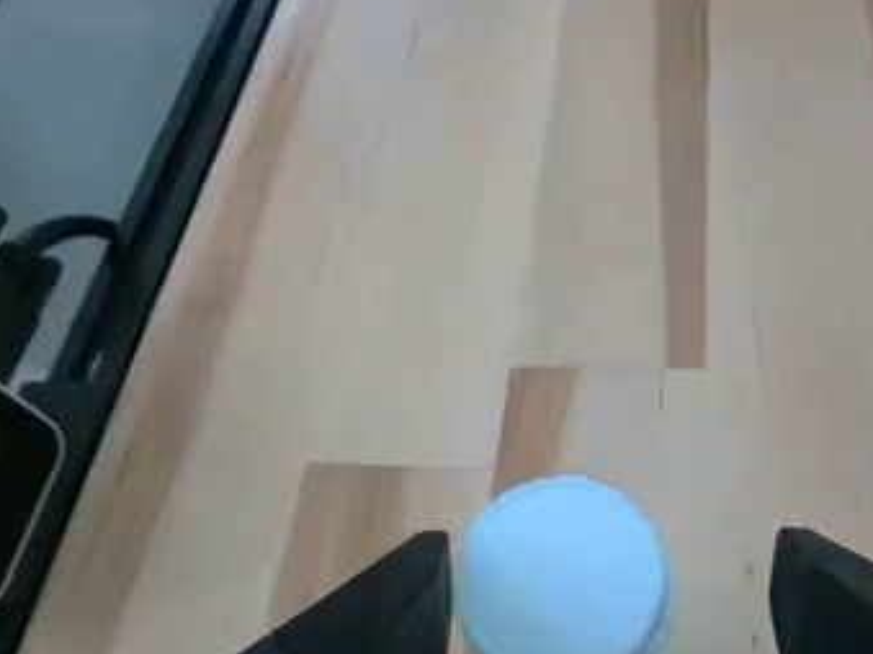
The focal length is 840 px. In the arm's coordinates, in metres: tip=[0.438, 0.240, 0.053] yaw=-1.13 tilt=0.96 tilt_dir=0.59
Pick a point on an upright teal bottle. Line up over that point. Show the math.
Upright teal bottle: at (567, 583)
Going straight down, the gripper lands at: (617, 565)
Error right in the picture ≈ -0.006 m
Error up in the picture ≈ -0.004 m
Picture right, in the arm's axes = (cos(yaw), sin(yaw)) = (cos(-1.13), sin(-1.13)) = (0.427, -0.904)
Picture up, in the arm's axes = (-sin(yaw), cos(yaw)) = (0.904, 0.427)
Move = error right * picture right + error up * picture up = -0.006 * (0.427, -0.904) + (-0.004) * (0.904, 0.427) = (-0.006, 0.004) m
Target = tip + move = (0.438, 0.240) + (-0.006, 0.004) = (0.432, 0.244) m
Distance to move = sqrt((-0.006)^2 + 0.004^2) = 0.007 m
Already lined up (within 0.02 m)? 0.007 < 0.02, so yes
